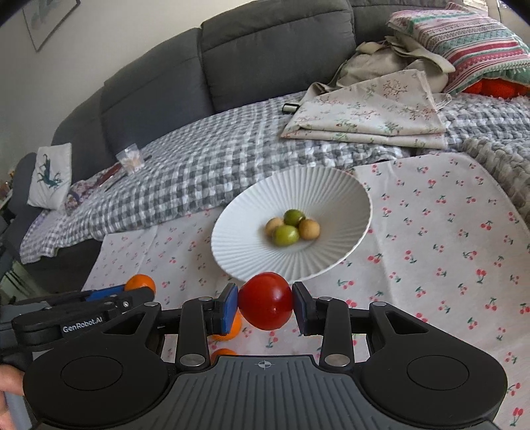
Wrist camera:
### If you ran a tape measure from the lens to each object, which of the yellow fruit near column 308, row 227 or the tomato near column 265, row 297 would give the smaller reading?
the tomato

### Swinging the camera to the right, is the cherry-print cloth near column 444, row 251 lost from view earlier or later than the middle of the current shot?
later

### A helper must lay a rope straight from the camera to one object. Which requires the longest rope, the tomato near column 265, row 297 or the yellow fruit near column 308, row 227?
the yellow fruit

